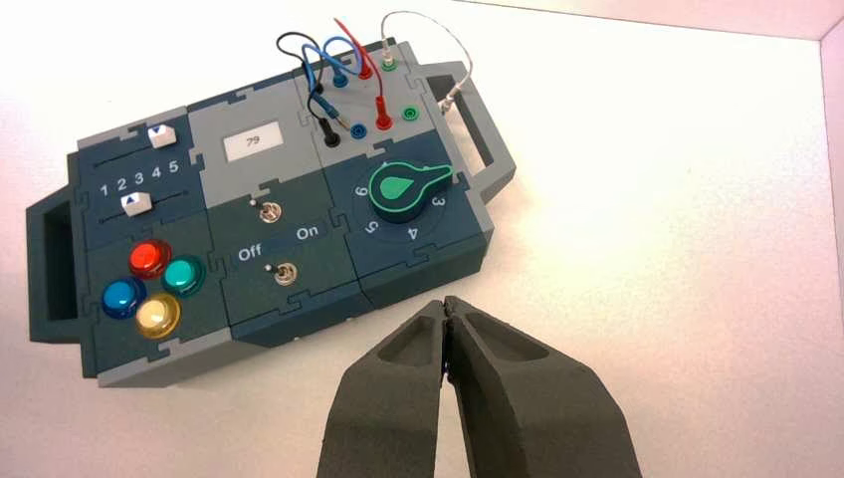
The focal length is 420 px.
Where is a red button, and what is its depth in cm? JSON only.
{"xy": [150, 254], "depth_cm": 32.2}
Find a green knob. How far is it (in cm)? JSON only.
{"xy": [405, 184], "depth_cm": 31.3}
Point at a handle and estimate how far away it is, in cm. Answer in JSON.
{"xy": [54, 323], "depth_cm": 31.7}
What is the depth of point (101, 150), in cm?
36.7
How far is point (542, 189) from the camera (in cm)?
42.1
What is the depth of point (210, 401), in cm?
37.4
